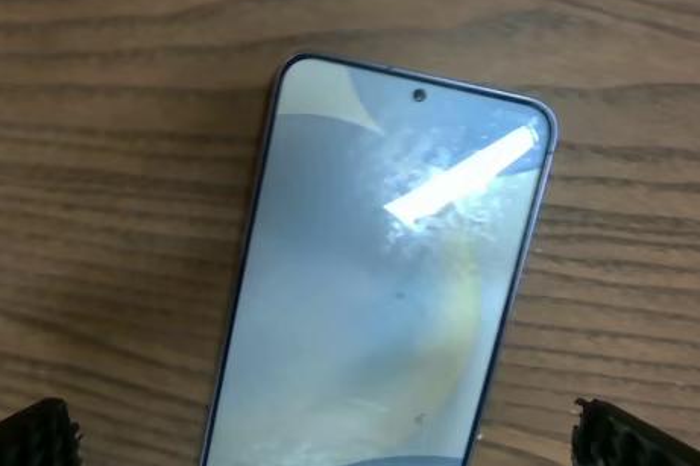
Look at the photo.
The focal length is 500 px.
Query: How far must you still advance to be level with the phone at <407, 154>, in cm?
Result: 6.1
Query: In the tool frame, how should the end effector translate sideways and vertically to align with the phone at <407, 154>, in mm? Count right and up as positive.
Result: (26, 38)
